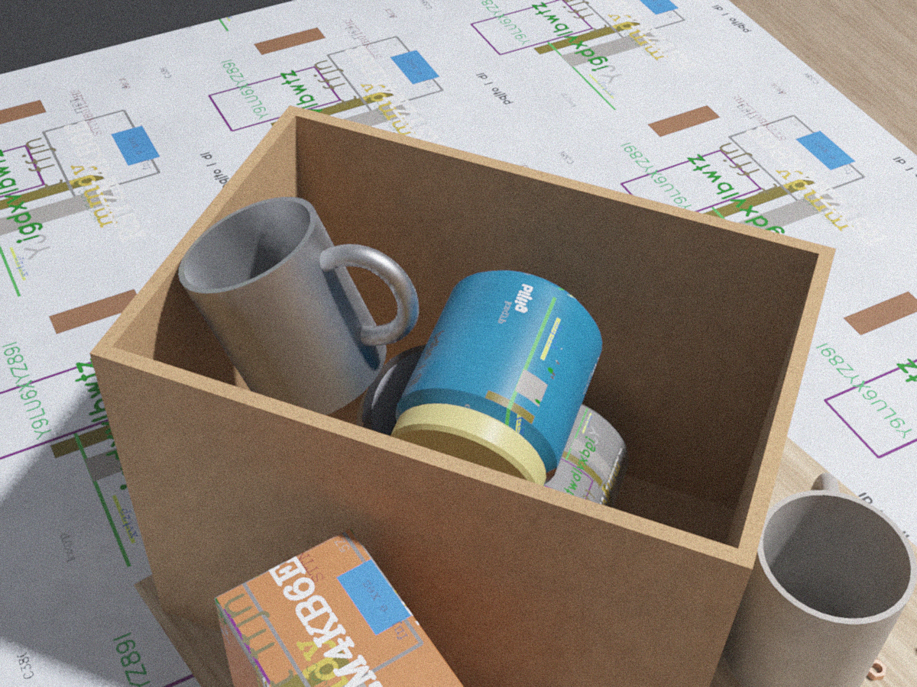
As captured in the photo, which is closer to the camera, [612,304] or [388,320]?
[612,304]

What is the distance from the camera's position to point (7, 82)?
1.058 m

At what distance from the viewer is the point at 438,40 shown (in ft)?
3.666

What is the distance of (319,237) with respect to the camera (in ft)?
1.890

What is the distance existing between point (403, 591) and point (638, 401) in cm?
20.8

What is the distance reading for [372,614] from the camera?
20.93 inches

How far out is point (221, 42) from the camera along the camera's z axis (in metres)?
1.107

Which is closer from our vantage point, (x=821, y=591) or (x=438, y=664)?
(x=438, y=664)

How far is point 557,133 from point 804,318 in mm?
484

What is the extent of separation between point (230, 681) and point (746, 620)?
0.284 m

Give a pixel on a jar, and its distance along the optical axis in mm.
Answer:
(502, 375), 572 mm

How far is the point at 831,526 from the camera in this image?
68.1 centimetres

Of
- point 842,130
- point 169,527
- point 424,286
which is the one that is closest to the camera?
point 169,527

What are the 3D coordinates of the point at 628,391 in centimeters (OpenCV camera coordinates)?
(10.0, 2.9, 73.2)

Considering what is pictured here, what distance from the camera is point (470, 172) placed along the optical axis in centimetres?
65.8

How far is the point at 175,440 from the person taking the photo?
0.579 meters

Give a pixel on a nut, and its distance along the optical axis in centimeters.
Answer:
(881, 669), 69.8 centimeters

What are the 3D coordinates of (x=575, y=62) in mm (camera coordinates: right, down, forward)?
(103, -249, 1099)

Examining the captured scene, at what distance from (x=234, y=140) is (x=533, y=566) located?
1.907 feet
